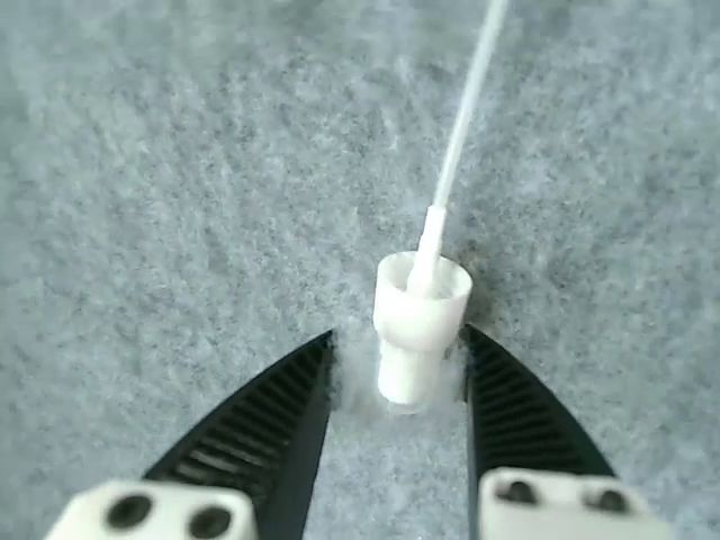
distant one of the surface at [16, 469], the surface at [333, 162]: surface at [16, 469]
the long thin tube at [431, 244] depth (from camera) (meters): 0.126
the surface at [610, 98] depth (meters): 0.113
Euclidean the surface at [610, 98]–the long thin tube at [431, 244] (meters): 0.051
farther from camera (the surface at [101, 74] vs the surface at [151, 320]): surface at [151, 320]
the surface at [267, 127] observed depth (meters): 0.130
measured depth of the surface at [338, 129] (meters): 0.127
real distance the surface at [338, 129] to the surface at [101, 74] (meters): 0.064
